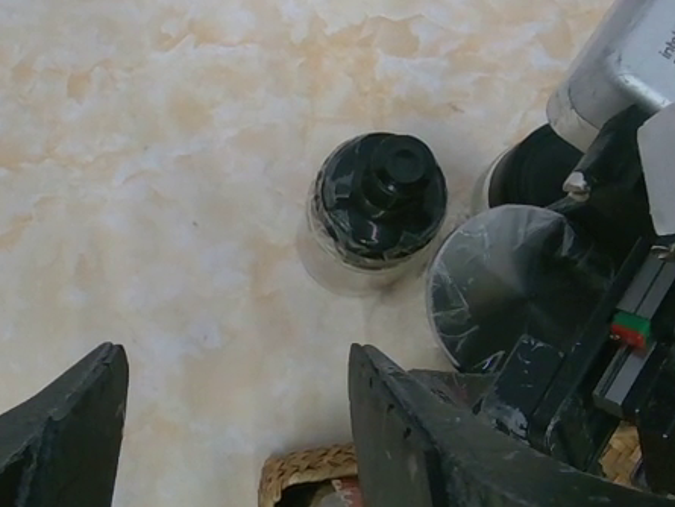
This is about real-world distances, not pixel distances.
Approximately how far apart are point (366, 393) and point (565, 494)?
60 mm

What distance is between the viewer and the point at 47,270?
37.6 cm

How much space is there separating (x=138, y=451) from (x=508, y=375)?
26.3 cm

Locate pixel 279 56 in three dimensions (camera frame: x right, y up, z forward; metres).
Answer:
(-0.038, 0.124, 0.416)

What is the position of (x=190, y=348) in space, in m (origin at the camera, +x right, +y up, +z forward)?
(-0.087, -0.056, 0.378)

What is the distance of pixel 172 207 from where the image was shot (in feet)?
1.285

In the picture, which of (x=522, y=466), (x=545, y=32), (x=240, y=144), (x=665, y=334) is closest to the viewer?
(x=522, y=466)

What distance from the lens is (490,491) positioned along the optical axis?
0.234 ft

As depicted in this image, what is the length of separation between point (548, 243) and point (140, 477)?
0.256 metres

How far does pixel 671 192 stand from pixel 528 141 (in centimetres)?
16.4

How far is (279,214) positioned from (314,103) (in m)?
0.074

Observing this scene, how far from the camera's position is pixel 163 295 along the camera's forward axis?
38.2cm

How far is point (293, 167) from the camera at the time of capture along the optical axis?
404 millimetres

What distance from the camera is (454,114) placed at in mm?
421

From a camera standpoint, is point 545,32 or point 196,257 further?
point 545,32

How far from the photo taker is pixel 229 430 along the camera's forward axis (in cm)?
37.2

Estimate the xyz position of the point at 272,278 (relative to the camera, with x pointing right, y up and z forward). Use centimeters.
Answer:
(-4.0, -1.5, 39.1)

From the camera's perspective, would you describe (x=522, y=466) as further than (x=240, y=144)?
No

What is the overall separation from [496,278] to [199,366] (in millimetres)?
199

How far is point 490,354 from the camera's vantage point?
0.238 meters

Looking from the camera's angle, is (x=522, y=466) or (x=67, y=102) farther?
(x=67, y=102)

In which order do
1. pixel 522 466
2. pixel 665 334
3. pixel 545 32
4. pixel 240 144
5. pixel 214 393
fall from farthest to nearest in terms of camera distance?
pixel 545 32 > pixel 240 144 > pixel 214 393 > pixel 665 334 > pixel 522 466

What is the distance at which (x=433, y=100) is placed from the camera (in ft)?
1.382
